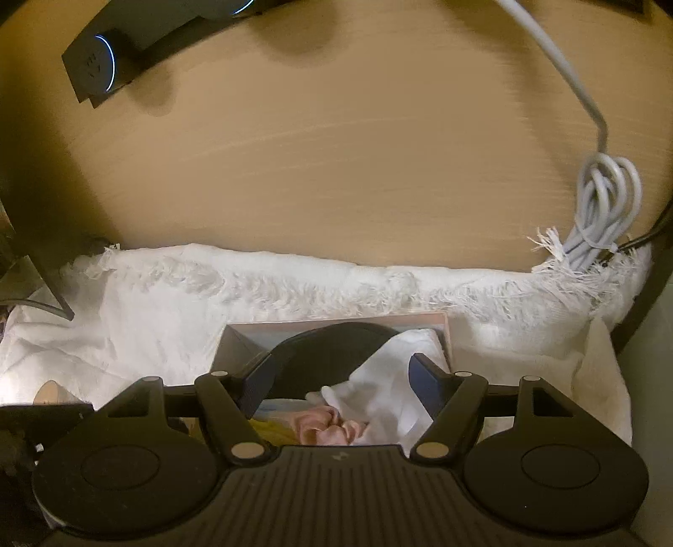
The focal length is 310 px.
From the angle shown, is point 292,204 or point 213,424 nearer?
point 213,424

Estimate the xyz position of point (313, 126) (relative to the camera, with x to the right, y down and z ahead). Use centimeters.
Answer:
(-2.2, -11.7, 21.9)

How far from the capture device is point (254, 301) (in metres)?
0.301

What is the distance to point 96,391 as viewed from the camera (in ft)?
1.059

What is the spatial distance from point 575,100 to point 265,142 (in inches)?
9.60

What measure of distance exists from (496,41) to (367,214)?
0.176 metres

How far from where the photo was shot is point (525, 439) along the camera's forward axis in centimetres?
5.3

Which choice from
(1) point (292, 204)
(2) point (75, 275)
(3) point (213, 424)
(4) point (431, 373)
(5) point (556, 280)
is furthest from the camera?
(2) point (75, 275)

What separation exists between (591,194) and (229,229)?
1.077ft

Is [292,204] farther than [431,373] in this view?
Yes

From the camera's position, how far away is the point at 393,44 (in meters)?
0.162

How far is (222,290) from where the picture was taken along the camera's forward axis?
12.11 inches

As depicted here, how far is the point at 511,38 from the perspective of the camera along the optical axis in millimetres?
135

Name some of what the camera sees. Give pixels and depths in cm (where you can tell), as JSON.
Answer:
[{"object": "coiled grey cable", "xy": [606, 211]}, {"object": "white cloth", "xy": [387, 379]}, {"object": "white blanket", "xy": [168, 320], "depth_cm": 32.4}, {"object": "pink scrunchie", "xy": [328, 429]}, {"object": "pinkish cardboard box", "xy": [443, 334], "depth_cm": 23.4}, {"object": "black socket strip", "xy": [101, 67]}]

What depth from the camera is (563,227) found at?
0.210 m

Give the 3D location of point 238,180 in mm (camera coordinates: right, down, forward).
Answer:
(-96, -92, 269)

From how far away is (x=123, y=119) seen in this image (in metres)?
0.237

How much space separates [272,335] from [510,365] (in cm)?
21.2
